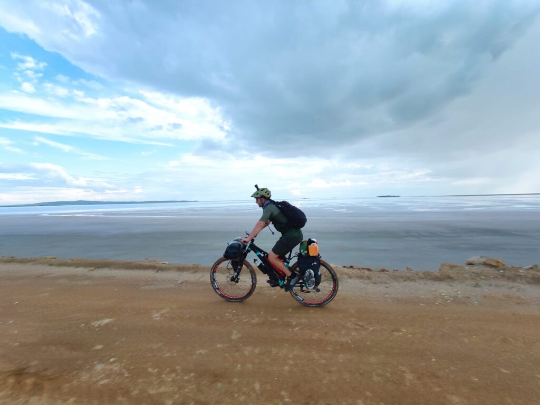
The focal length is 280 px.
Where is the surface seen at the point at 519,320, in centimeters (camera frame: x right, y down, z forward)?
(374, 177, 427)

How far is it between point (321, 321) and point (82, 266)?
7.43 metres

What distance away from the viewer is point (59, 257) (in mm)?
12211

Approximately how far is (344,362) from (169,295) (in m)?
3.88

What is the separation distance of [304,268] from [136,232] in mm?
18103

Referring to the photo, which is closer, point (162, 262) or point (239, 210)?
point (162, 262)

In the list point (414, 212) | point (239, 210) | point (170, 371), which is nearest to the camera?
point (170, 371)

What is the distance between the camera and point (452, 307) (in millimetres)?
4902

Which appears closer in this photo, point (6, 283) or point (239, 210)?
point (6, 283)

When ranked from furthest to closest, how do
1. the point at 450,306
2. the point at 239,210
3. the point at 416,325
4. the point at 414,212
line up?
the point at 239,210 > the point at 414,212 > the point at 450,306 > the point at 416,325

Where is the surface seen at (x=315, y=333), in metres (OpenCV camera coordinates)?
(0.65, 1.86, 4.06)

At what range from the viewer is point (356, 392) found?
280 centimetres

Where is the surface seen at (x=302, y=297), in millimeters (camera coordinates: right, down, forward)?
(613, 1761, 5301)

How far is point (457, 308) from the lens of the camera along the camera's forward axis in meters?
4.85

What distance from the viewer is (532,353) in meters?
3.40

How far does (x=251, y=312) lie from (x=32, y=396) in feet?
9.42

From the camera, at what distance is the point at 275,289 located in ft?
20.0

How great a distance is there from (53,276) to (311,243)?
6.99 meters

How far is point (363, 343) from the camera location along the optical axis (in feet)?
12.2

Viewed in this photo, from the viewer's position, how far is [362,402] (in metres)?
2.66

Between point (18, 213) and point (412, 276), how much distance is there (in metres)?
77.8

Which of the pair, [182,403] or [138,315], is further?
[138,315]

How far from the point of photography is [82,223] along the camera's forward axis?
1088 inches
